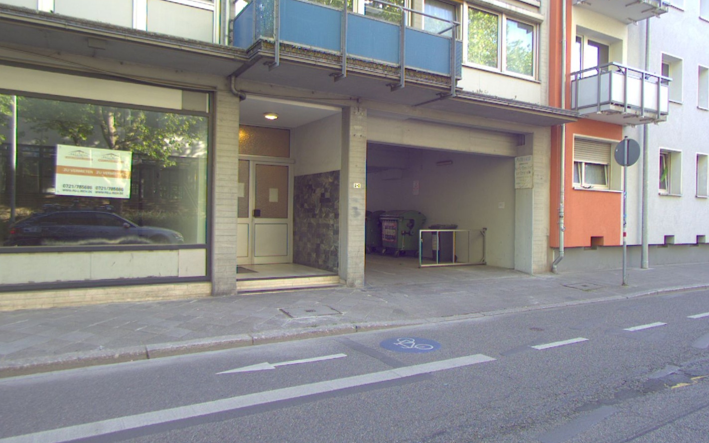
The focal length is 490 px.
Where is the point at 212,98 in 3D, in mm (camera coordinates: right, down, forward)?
(-2352, -1961, 8080)

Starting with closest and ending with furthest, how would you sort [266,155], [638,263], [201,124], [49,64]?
[49,64] → [201,124] → [266,155] → [638,263]

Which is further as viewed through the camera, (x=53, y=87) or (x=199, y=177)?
(x=199, y=177)

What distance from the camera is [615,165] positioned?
13812 millimetres

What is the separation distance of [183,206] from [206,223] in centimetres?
150

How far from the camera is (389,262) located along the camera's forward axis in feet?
41.8

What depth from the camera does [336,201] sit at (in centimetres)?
953

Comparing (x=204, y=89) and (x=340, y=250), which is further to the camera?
(x=340, y=250)

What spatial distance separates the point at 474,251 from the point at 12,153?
51.0ft

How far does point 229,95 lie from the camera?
819 cm

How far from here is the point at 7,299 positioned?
6742 millimetres

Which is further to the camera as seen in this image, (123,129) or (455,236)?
(455,236)

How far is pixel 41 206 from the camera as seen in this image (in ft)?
61.1

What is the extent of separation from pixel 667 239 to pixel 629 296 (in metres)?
7.65

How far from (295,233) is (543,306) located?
18.2 feet

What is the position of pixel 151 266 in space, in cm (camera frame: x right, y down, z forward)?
(-322, 69, 773)

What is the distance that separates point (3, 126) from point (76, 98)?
7.01 metres

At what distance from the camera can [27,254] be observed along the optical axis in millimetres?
6855

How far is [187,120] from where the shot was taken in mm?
8815

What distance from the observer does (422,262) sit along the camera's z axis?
42.0ft

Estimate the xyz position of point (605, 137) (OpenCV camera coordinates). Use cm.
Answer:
(687, -222, 1353)

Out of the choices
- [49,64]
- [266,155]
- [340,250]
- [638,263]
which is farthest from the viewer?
[638,263]

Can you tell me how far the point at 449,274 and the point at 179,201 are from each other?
594cm
